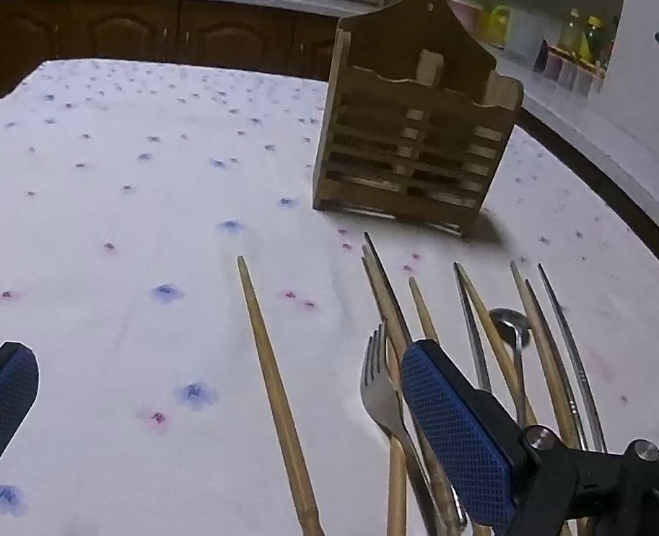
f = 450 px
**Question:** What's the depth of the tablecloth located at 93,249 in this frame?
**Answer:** Maybe 25 centimeters.

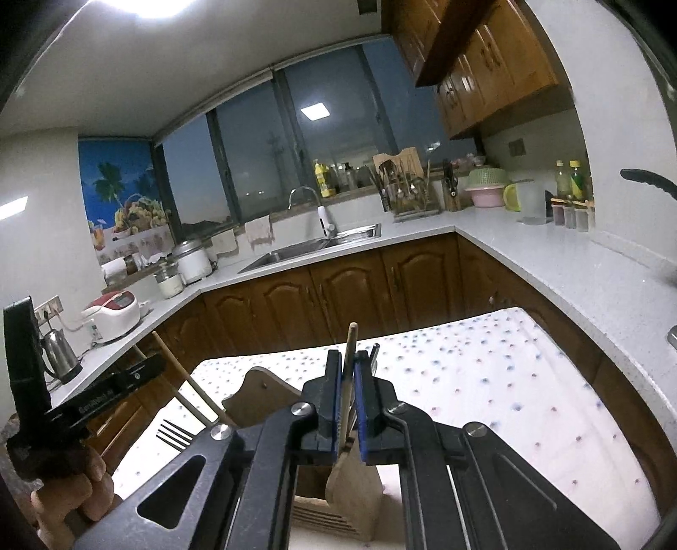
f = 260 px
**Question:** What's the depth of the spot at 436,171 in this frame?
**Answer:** Maybe 138 centimeters.

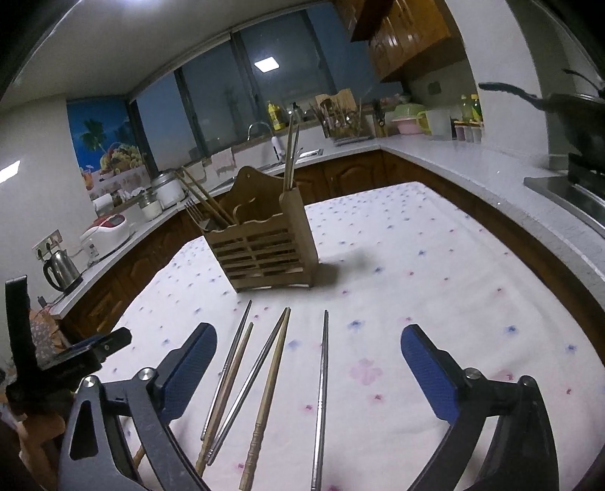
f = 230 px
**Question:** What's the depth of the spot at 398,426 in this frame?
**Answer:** Maybe 14 centimeters.

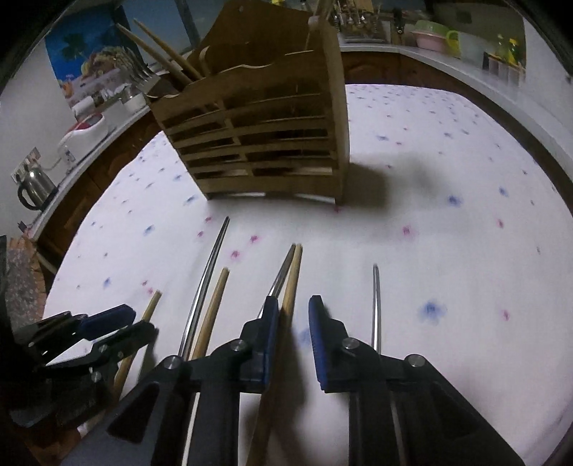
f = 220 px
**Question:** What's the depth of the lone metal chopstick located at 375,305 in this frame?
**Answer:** Maybe 12 centimeters.

